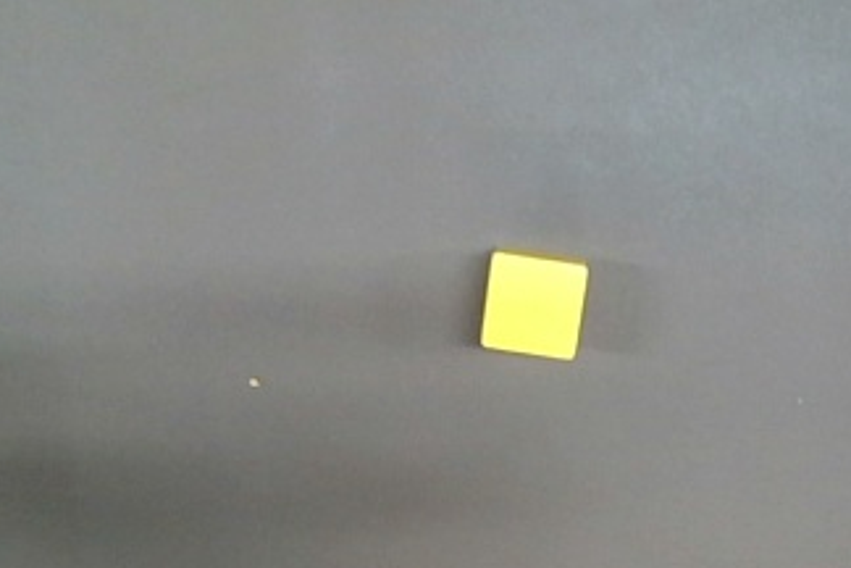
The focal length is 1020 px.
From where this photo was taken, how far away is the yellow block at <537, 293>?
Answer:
52.0 centimetres.
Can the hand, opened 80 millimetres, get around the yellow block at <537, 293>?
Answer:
Yes.
